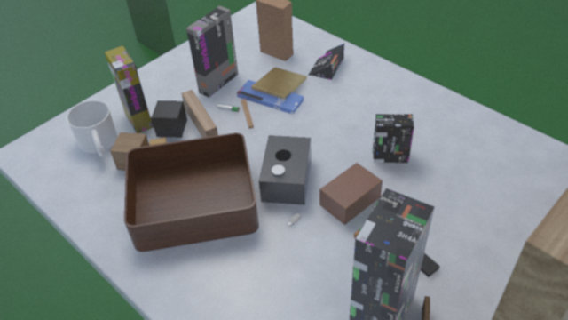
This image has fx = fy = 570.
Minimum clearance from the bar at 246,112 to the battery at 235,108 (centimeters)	0.7
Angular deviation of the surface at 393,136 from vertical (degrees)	0
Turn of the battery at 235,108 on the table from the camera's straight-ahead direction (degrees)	72
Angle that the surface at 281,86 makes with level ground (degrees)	10
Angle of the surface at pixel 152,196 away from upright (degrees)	90
